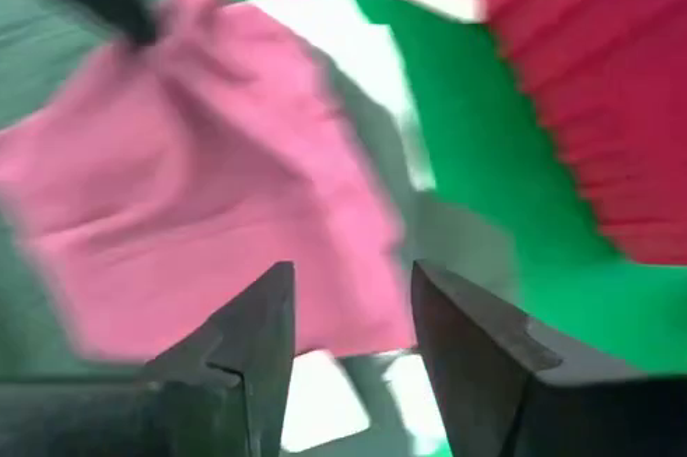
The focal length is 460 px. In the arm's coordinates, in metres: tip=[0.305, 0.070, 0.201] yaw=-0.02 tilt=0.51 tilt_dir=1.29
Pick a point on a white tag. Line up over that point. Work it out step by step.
White tag: pixel (326, 417)
Spot straight below the gripper: (280, 274)
Error right in the image: about 0.011 m
Error up in the image: about -0.061 m
Image right, in the arm's axes = (cos(yaw), sin(yaw)) = (cos(-0.02), sin(-0.02)) = (1.000, -0.020)
Image up, in the arm's axes = (-sin(yaw), cos(yaw)) = (0.020, 1.000)
Move = error right * image right + error up * image up = 0.011 * (1.000, -0.020) + (-0.061) * (0.020, 1.000) = (0.010, -0.061) m
Target = tip + move = (0.305, 0.070) + (0.010, -0.061) = (0.315, 0.009) m
Length of the move = sqrt(0.010^2 + (-0.061)^2) = 0.062 m
Lined up already (within 0.02 m)? 0.062 >= 0.02, so no
